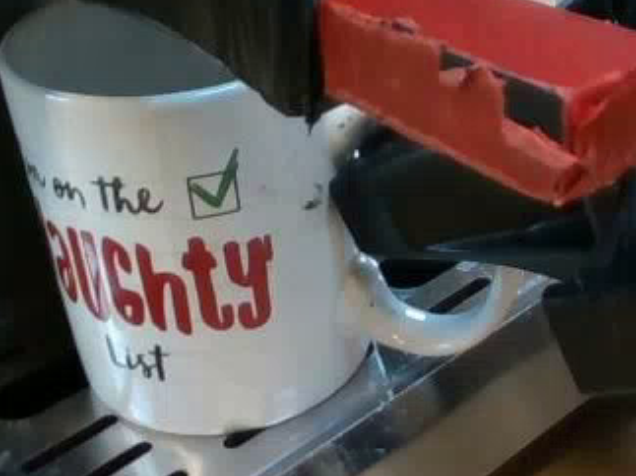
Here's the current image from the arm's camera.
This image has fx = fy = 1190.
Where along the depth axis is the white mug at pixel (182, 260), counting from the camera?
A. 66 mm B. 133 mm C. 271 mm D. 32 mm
C
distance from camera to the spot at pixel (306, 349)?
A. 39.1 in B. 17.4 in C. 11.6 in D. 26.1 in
C
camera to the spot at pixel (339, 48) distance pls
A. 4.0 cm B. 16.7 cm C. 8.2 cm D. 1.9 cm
B
